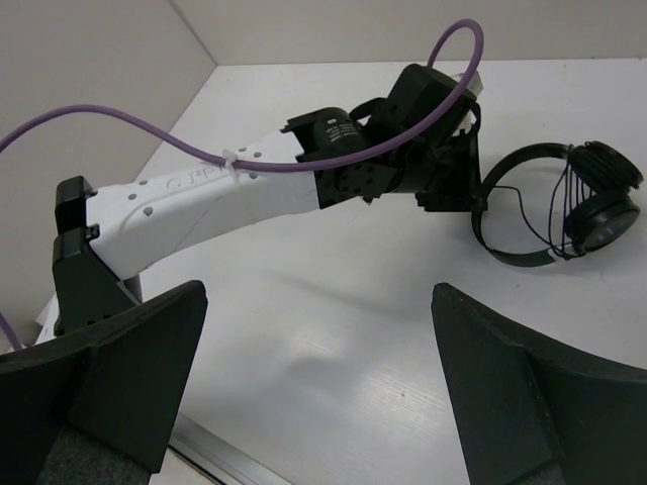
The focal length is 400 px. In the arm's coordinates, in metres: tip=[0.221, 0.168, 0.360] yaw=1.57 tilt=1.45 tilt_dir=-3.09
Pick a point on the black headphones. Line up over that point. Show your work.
Black headphones: at (526, 256)
Spot straight below the gripper: (448, 421)
Offset right in the image ≈ 0.116 m
Offset up in the image ≈ 0.169 m
Image right, in the arm's axes = (cos(yaw), sin(yaw)) = (cos(1.57), sin(1.57)) = (0.001, 1.000)
Image up, in the arm's axes = (-sin(yaw), cos(yaw)) = (-1.000, 0.001)
Move = offset right × image right + offset up × image up = 0.116 × (0.001, 1.000) + 0.169 × (-1.000, 0.001) = (-0.169, 0.116) m
New position = tip + move = (0.221, 0.168) + (-0.169, 0.116) = (0.052, 0.284) m
Distance to move = √((-0.169)² + 0.116²) = 0.205 m
Lined up already (within 0.02 m)? 0.205 ≥ 0.02, so no
